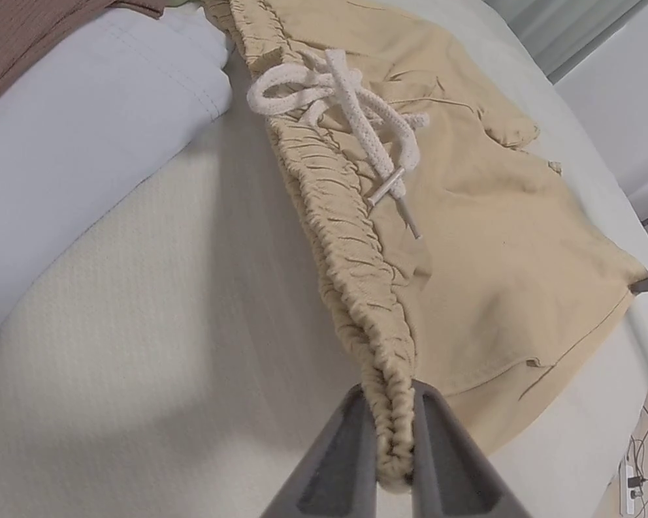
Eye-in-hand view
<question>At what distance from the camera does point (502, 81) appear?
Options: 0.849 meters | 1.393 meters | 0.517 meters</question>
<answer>0.517 meters</answer>
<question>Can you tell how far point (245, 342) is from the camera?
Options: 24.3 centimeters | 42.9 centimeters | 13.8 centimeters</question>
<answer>13.8 centimeters</answer>
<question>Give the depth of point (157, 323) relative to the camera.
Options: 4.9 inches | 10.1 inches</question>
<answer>4.9 inches</answer>
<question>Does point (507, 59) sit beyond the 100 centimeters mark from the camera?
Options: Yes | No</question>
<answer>No</answer>
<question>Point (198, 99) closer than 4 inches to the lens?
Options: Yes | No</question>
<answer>No</answer>
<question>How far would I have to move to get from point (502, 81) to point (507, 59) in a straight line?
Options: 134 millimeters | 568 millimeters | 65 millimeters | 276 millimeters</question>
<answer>276 millimeters</answer>
